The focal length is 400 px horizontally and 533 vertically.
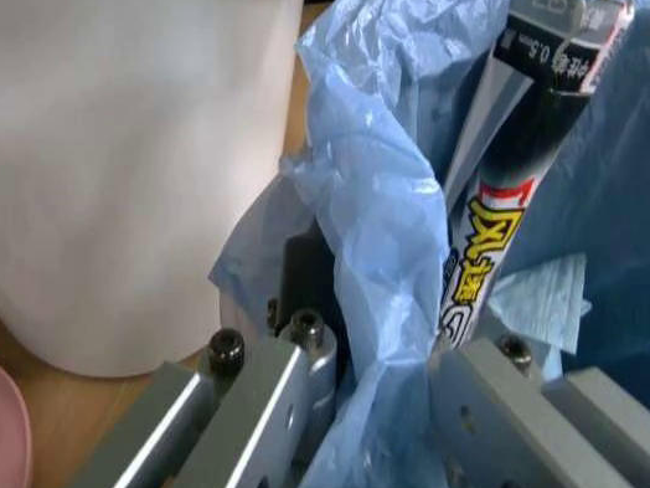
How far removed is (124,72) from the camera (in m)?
0.22

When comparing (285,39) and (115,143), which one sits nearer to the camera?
(115,143)

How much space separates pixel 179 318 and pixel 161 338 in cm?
2.5

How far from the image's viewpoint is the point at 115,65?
8.47 inches

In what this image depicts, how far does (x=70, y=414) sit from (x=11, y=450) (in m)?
0.05

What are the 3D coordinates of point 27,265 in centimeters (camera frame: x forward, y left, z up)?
(30.1, 23.1, -1.2)

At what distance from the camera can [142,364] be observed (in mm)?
399

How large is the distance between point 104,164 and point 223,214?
107 mm

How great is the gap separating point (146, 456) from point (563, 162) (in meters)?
0.21

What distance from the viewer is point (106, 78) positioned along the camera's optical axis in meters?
0.22

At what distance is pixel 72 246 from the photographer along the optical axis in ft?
0.95

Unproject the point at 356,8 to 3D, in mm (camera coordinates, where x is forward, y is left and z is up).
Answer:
(115, -9, 51)

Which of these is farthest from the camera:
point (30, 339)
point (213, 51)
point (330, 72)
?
point (30, 339)

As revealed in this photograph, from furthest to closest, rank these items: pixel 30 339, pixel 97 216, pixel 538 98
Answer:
1. pixel 30 339
2. pixel 97 216
3. pixel 538 98

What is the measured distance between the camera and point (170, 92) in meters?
0.24

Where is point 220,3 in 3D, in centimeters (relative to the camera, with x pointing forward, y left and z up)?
(22.6, 6.1, 10.4)

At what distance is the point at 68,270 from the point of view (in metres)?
0.30

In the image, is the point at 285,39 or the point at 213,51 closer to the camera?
the point at 213,51

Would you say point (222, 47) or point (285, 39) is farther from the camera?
point (285, 39)

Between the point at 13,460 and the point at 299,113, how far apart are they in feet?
1.70

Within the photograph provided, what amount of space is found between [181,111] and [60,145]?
0.07 metres

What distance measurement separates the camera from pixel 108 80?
21.9cm

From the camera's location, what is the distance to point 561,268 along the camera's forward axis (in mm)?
216
